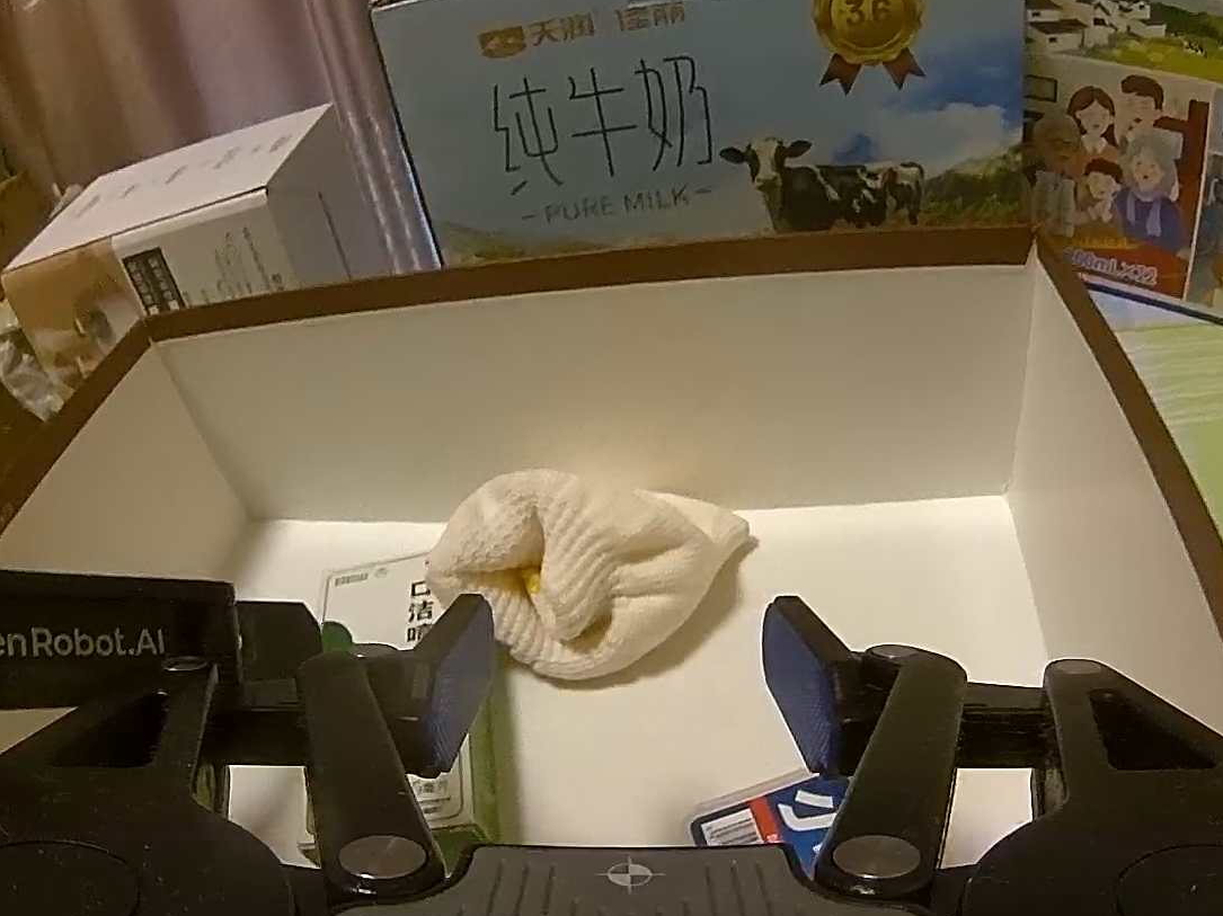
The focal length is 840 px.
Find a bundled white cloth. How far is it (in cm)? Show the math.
Position in the image: (597, 580)
Edges: (475, 490), (685, 626)
Size in the image = √((685 - 475)² + (626 - 490)²) = 250 px
Physical size ≈ 8.3 cm
Depth = focal length · physical size / size in the image = 840 · 8.3 / 250 = 27.9 cm
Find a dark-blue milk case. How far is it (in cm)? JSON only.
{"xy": [1206, 85], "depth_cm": 30.6}
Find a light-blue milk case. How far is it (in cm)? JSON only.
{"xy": [699, 96], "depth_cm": 33.2}
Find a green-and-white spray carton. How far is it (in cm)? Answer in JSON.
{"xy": [395, 603], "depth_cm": 28.1}
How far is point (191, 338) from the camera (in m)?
0.31
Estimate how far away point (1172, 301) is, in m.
0.38
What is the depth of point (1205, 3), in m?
0.28
